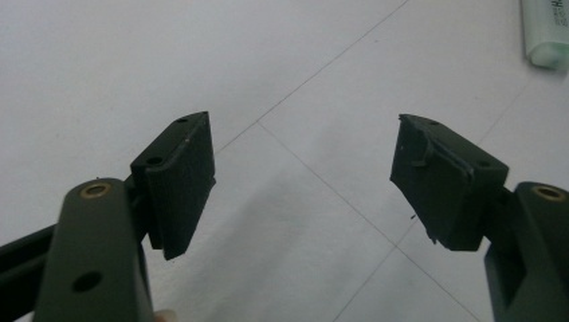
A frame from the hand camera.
### Is point (114, 137) further back in the scene than point (136, 218)?
yes

### Guess how far point (189, 98) is from the lens. (Unit: centimetres) Just the number.
16.5

### Say the depth of point (133, 121). (Unit: centimetres) Just the number.
15.7

### Not the pixel distance, the real one: how far is point (114, 137) from point (384, 133) (centimetres)? Just the number.
14.3

